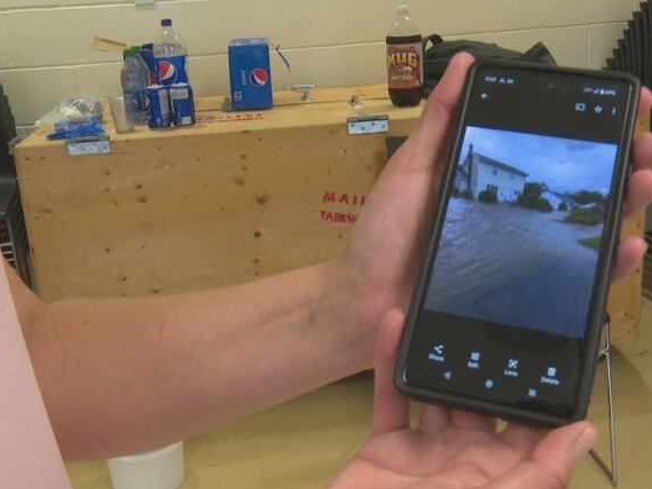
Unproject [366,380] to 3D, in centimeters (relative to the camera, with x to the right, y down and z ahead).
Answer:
(11, 38, 226)

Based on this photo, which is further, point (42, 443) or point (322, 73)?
point (322, 73)

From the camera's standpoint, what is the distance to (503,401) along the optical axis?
25.3 inches

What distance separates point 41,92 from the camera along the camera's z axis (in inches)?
97.9

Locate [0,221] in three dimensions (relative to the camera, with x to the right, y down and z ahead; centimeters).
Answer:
(-84, -6, 210)

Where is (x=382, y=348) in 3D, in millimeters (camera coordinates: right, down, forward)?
(48, 89, 689)

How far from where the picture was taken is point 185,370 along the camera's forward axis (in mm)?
780

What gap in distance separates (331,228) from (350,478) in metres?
1.41

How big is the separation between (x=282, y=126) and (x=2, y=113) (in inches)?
36.8

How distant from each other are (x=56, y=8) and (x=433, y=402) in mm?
2133

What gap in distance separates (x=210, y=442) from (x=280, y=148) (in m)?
0.76

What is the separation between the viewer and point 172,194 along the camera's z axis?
1.97 m

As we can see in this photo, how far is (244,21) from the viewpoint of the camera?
2511mm

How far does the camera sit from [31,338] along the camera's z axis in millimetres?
780

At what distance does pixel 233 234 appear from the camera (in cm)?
201

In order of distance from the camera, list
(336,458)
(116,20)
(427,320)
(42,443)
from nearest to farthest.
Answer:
(42,443), (427,320), (336,458), (116,20)

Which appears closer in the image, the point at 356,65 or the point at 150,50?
the point at 150,50

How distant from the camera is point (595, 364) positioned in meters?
0.64

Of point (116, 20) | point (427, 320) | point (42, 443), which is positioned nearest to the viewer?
point (42, 443)

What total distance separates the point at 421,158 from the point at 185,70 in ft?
4.73

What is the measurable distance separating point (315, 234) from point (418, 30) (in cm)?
95

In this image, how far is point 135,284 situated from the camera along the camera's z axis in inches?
79.4

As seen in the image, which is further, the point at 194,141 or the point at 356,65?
the point at 356,65
